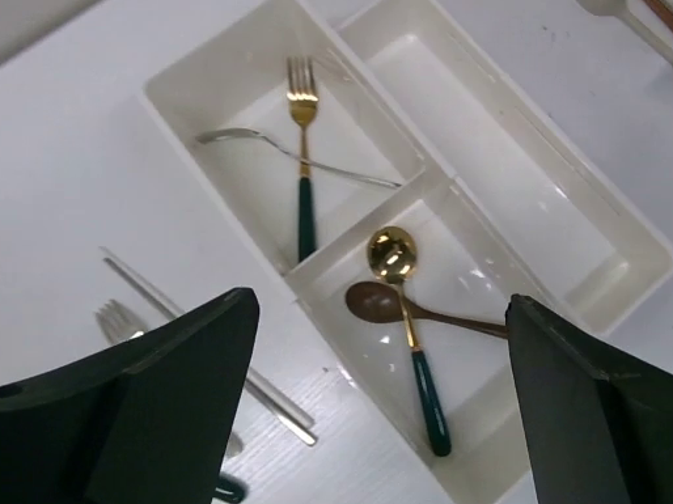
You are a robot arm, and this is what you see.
From the camera's view, is it untrue that the silver utensil at column 263, row 392 is not to the left of the green-handled spoon at column 392, row 248? Answer: yes
Nudging the silver fork at column 118, row 322 sideways with fingers on its right side in the camera's view: away from the gripper or toward the gripper? Answer: away from the gripper
To remove the silver fork at column 118, row 322 from the shot by discarding one half, right or left, which half goes? Answer: left
Picture a shutter sliding down over the image from the top. Which gets covered first: the gold fork at column 301, row 96 or the brown wooden spoon at column 371, row 300? Answer: the gold fork
Moving from the brown wooden spoon at column 371, row 300 to the silver utensil at column 263, row 392, does the horizontal pixel coordinate increase? Answer: no
